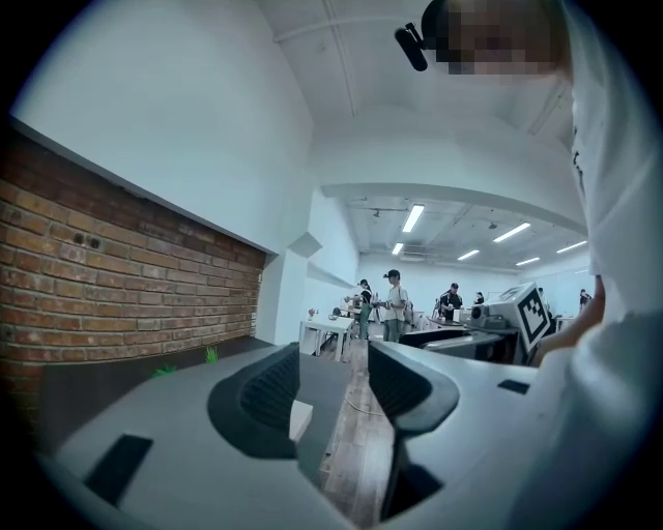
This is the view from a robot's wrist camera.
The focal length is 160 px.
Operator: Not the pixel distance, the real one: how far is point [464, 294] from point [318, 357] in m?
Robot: Just about 5.84m.
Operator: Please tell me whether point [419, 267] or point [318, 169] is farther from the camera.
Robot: Point [419, 267] is further away.
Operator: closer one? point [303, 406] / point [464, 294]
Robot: Point [303, 406] is nearer the lens.
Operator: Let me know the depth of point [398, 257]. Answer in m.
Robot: It's roughly 5.11m from the lens.
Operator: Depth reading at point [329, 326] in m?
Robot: Maybe 1.87m.
